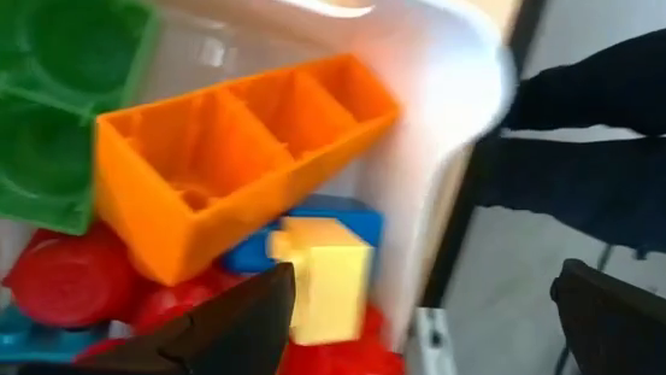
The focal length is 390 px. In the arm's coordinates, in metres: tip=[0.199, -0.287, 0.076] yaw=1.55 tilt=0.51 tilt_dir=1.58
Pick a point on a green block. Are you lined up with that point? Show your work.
Green block: pixel (54, 97)
Spot straight below the gripper: (354, 223)
Error right in the image: about -0.080 m
Error up in the image: about 0.049 m
Image right, in the arm's axes = (cos(yaw), sin(yaw)) = (cos(1.55), sin(1.55)) = (0.021, 1.000)
Image up, in the arm's axes = (-sin(yaw), cos(yaw)) = (-1.000, 0.021)
Move = error right * image right + error up * image up = -0.080 * (0.021, 1.000) + 0.049 * (-1.000, 0.021) = (-0.051, -0.079) m
New position = tip + move = (0.199, -0.287) + (-0.051, -0.079) = (0.148, -0.366) m
Length of the move = sqrt((-0.051)^2 + (-0.079)^2) = 0.094 m
Lined up (within 0.02 m)? 0.094 >= 0.02, so no
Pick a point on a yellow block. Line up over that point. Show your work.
Yellow block: pixel (325, 277)
Spot straight below the gripper: (354, 223)
Error right in the image: about -0.023 m
Error up in the image: about -0.003 m
Image right, in the arm's axes = (cos(yaw), sin(yaw)) = (cos(1.55), sin(1.55)) = (0.021, 1.000)
Image up, in the arm's axes = (-sin(yaw), cos(yaw)) = (-1.000, 0.021)
Move = error right * image right + error up * image up = -0.023 * (0.021, 1.000) + (-0.003) * (-1.000, 0.021) = (0.003, -0.023) m
New position = tip + move = (0.199, -0.287) + (0.003, -0.023) = (0.202, -0.310) m
Length of the move = sqrt(0.003^2 + (-0.023)^2) = 0.023 m
Lined up already (within 0.02 m)? 0.023 >= 0.02, so no
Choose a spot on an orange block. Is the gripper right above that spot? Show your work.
Orange block: pixel (241, 157)
Spot straight below the gripper: (354, 223)
Error right in the image: about -0.041 m
Error up in the image: about 0.033 m
Image right, in the arm's axes = (cos(yaw), sin(yaw)) = (cos(1.55), sin(1.55)) = (0.021, 1.000)
Image up, in the arm's axes = (-sin(yaw), cos(yaw)) = (-1.000, 0.021)
Move = error right * image right + error up * image up = -0.041 * (0.021, 1.000) + 0.033 * (-1.000, 0.021) = (-0.034, -0.040) m
New position = tip + move = (0.199, -0.287) + (-0.034, -0.040) = (0.165, -0.327) m
Length of the move = sqrt((-0.034)^2 + (-0.040)^2) = 0.052 m
Lined up (within 0.02 m)? 0.052 >= 0.02, so no
